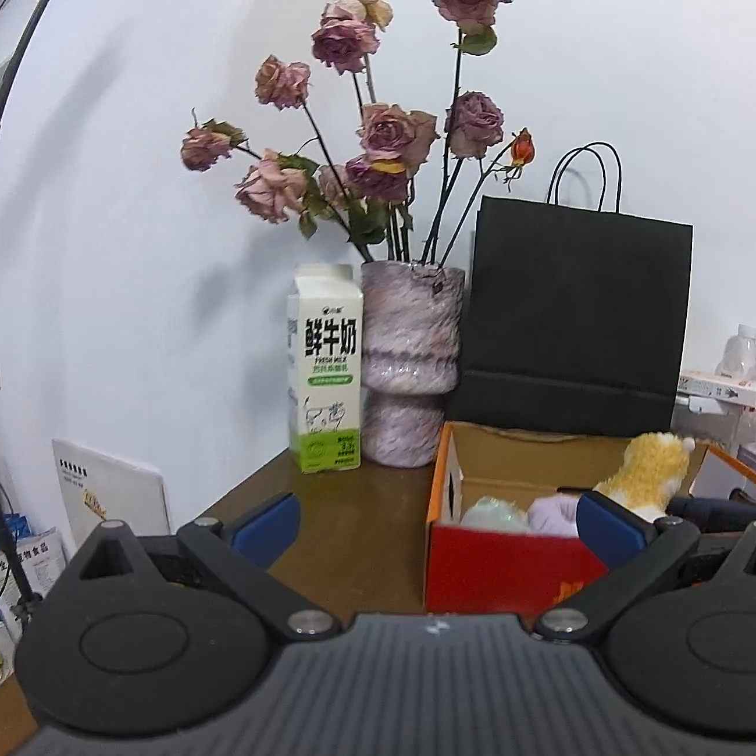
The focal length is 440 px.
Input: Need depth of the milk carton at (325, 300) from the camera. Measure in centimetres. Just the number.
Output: 43.7
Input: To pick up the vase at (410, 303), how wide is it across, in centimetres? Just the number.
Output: 10.7
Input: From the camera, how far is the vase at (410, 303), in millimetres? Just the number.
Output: 458
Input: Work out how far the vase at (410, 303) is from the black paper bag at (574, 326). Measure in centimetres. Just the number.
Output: 18.0
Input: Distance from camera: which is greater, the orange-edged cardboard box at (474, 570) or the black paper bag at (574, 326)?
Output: black paper bag
